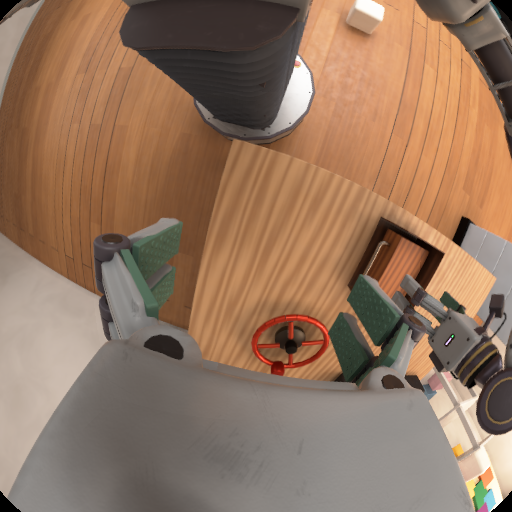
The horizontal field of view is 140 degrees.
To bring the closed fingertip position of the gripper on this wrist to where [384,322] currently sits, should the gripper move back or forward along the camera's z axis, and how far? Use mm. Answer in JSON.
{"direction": "back", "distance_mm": 41}

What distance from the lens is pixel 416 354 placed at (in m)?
0.703

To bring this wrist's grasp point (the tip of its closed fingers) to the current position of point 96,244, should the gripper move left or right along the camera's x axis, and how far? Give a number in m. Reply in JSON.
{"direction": "left", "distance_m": 0.064}

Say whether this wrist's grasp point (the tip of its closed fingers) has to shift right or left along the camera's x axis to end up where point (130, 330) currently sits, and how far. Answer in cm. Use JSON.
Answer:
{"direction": "left", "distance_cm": 3.6}

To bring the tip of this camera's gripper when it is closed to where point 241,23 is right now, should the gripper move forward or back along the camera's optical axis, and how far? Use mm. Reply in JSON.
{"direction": "forward", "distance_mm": 43}

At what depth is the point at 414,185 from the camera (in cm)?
110.2

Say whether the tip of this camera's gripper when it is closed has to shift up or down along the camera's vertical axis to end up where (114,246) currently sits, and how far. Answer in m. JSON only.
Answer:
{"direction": "up", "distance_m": 0.022}

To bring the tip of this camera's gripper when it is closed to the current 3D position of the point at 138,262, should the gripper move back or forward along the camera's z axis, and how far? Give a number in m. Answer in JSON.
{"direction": "back", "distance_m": 0.053}

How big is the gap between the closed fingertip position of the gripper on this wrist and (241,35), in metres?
0.342

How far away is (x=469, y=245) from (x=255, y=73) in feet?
6.103

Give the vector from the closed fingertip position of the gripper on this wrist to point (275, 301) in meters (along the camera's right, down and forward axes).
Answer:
(0.052, 0.115, 0.474)

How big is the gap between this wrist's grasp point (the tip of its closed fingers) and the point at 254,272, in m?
0.440

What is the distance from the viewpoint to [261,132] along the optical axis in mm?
849

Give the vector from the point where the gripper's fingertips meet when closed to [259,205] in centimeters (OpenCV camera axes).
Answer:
(0.3, -14.0, 36.7)

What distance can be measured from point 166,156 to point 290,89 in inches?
32.90

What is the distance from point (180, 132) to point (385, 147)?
1291 millimetres

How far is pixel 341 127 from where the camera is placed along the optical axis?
1016 millimetres

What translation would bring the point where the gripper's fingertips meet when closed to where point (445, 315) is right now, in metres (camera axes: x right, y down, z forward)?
(0.240, 0.059, 0.057)

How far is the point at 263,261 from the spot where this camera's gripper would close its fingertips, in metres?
0.425

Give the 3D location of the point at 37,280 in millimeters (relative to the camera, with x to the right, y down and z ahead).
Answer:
(-2319, 260, 1340)
